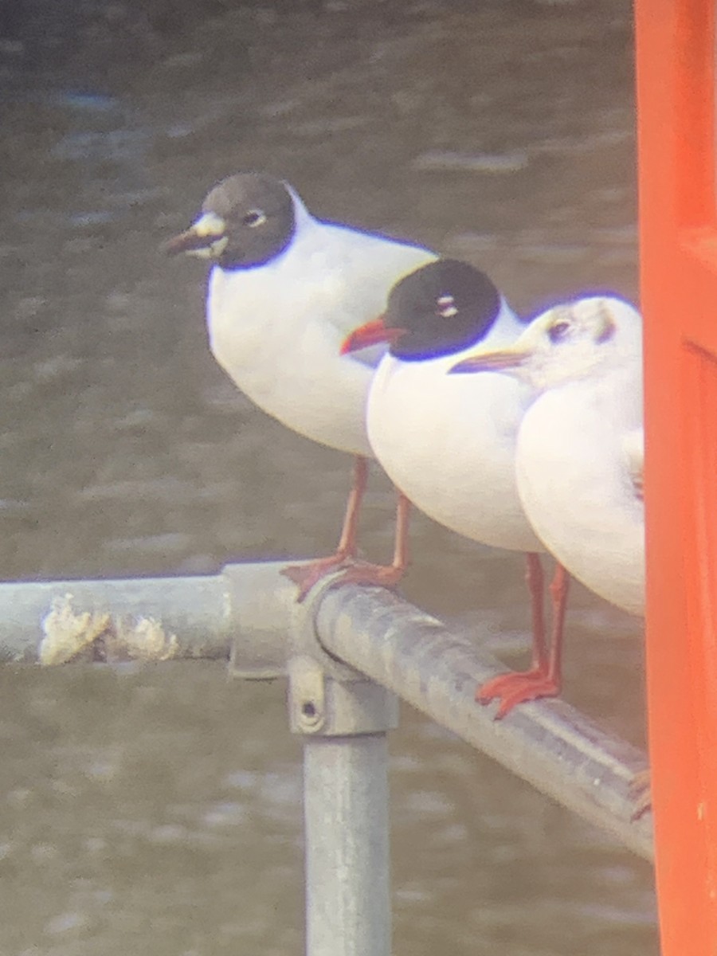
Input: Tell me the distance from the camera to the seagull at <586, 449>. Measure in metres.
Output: 1.23
